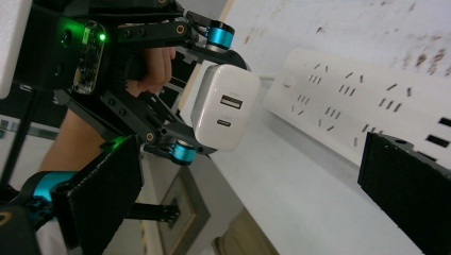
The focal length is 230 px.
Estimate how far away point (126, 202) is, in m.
0.085
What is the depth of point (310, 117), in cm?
24.7
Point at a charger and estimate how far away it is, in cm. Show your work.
Location: (226, 106)
Edges: (208, 147), (237, 67)
Apparent size = sqrt((237 - 208)**2 + (147 - 67)**2) = 85 px
Real size ~ 4.7 cm
Depth = focal length * real size / apparent size = 230 * 4.7 / 85 = 12.7 cm
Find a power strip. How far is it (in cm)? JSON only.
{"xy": [361, 106], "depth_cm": 20.7}
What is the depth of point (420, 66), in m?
0.204
